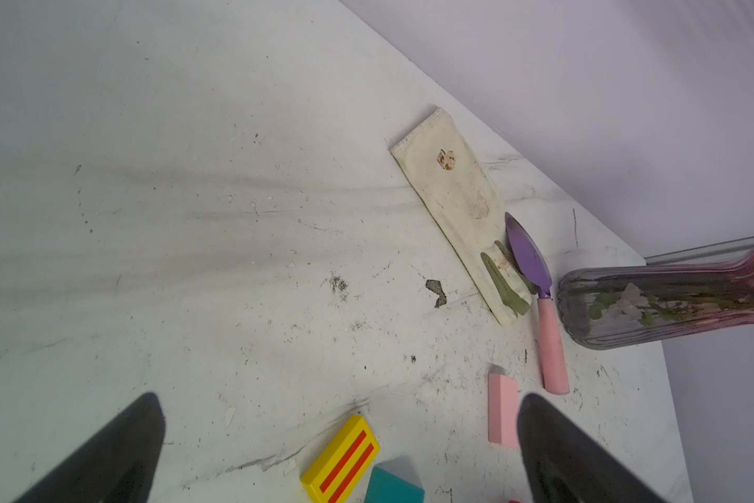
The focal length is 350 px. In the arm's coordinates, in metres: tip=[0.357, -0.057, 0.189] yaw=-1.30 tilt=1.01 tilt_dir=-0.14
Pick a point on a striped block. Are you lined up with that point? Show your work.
Striped block: at (330, 479)
Spot straight below the gripper: (195, 401)
Error right in the picture ≈ 0.093 m
Error up in the picture ≈ -0.047 m
Picture right, in the arm's axes = (cos(yaw), sin(yaw)) = (cos(-1.30), sin(-1.30)) = (0.267, -0.964)
Picture up, in the arm's axes = (-sin(yaw), cos(yaw)) = (0.964, 0.267)
Move = error right × picture right + error up × picture up = 0.093 × (0.267, -0.964) + (-0.047) × (0.964, 0.267) = (-0.020, -0.102) m
Target = tip + move = (0.357, -0.057) + (-0.020, -0.102) = (0.337, -0.159) m
Distance to move = √((-0.020)² + (-0.102)²) = 0.104 m
Lined up (within 0.02 m)? 0.104 ≥ 0.02, so no
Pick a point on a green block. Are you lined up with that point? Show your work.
Green block: at (393, 501)
Spot straight below the gripper: (195, 401)
Error right in the picture ≈ 0.149 m
Error up in the picture ≈ -0.066 m
Picture right, in the arm's axes = (cos(yaw), sin(yaw)) = (cos(-1.30), sin(-1.30)) = (0.267, -0.964)
Picture up, in the arm's axes = (-sin(yaw), cos(yaw)) = (0.964, 0.267)
Move = error right × picture right + error up × picture up = 0.149 × (0.267, -0.964) + (-0.066) × (0.964, 0.267) = (-0.024, -0.161) m
Target = tip + move = (0.357, -0.057) + (-0.024, -0.161) = (0.333, -0.218) m
Distance to move = √((-0.024)² + (-0.161)²) = 0.163 m
Lined up (within 0.02 m)? 0.163 ≥ 0.02, so no
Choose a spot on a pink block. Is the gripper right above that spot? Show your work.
Pink block: at (505, 403)
Spot straight below the gripper: (195, 401)
Error right in the picture ≈ 0.296 m
Error up in the picture ≈ -0.009 m
Picture right, in the arm's axes = (cos(yaw), sin(yaw)) = (cos(-1.30), sin(-1.30)) = (0.267, -0.964)
Picture up, in the arm's axes = (-sin(yaw), cos(yaw)) = (0.964, 0.267)
Move = error right × picture right + error up × picture up = 0.296 × (0.267, -0.964) + (-0.009) × (0.964, 0.267) = (0.070, -0.288) m
Target = tip + move = (0.357, -0.057) + (0.070, -0.288) = (0.427, -0.345) m
Distance to move = √(0.070² + (-0.288)²) = 0.296 m
Lined up (within 0.02 m)? 0.296 ≥ 0.02, so no
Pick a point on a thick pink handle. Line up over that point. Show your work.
Thick pink handle: at (550, 342)
Spot straight below the gripper: (195, 401)
Error right in the picture ≈ 0.388 m
Error up in the picture ≈ 0.050 m
Picture right, in the arm's axes = (cos(yaw), sin(yaw)) = (cos(-1.30), sin(-1.30)) = (0.267, -0.964)
Picture up, in the arm's axes = (-sin(yaw), cos(yaw)) = (0.964, 0.267)
Move = error right × picture right + error up × picture up = 0.388 × (0.267, -0.964) + 0.050 × (0.964, 0.267) = (0.152, -0.361) m
Target = tip + move = (0.357, -0.057) + (0.152, -0.361) = (0.509, -0.418) m
Distance to move = √(0.152² + (-0.361)²) = 0.392 m
Lined up before moving (within 0.02 m)? 0.392 ≥ 0.02, so no
